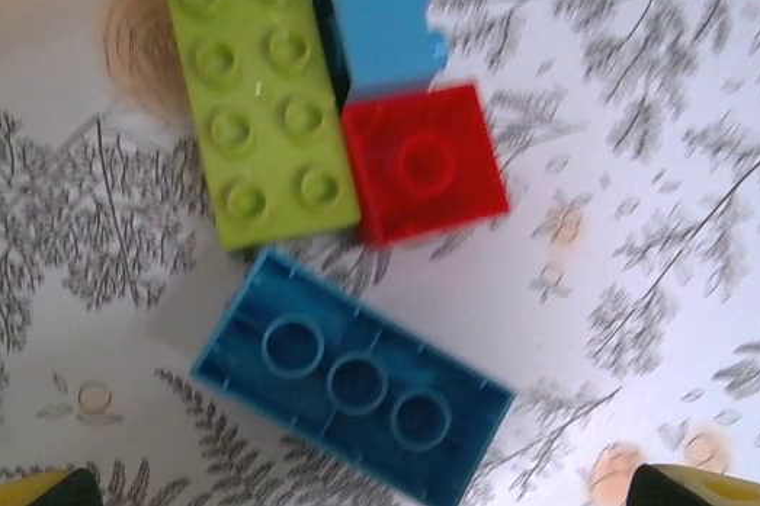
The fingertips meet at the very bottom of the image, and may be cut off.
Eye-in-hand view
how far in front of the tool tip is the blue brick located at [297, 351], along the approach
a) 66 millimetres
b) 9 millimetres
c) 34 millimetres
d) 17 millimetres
c

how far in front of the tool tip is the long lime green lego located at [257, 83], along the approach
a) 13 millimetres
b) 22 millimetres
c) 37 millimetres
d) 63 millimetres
d

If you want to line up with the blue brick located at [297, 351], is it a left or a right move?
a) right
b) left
b

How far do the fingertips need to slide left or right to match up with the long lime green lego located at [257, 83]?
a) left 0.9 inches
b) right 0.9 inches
a

